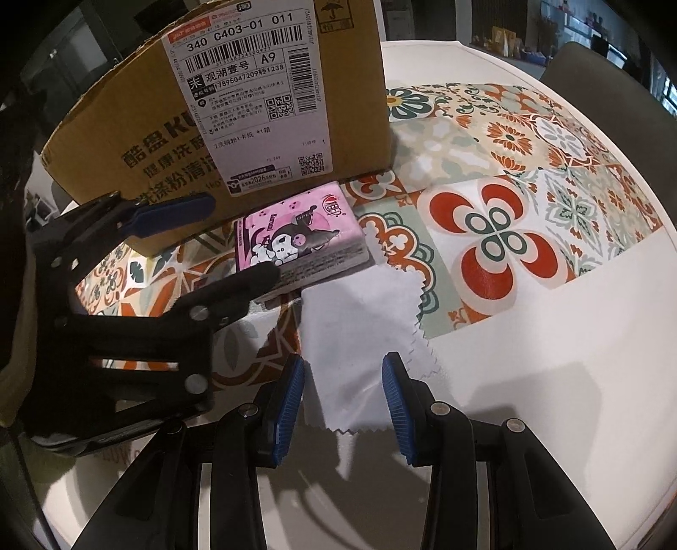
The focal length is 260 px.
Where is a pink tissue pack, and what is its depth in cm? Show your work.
Location: (311, 233)
Opposite edges: (236, 266), (355, 218)
Size in the image = sqrt((355 - 236)^2 + (266 - 218)^2) = 128 px
True size: about 6.6 cm
Depth = focal length * true size / size in the image = 260 * 6.6 / 128 = 13.4 cm
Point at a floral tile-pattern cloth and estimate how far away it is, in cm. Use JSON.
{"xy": [502, 199], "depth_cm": 15.2}
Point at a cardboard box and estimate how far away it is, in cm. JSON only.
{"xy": [163, 159], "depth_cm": 11.5}
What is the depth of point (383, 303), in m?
0.136
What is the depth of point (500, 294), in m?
0.127
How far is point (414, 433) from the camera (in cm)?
7.0
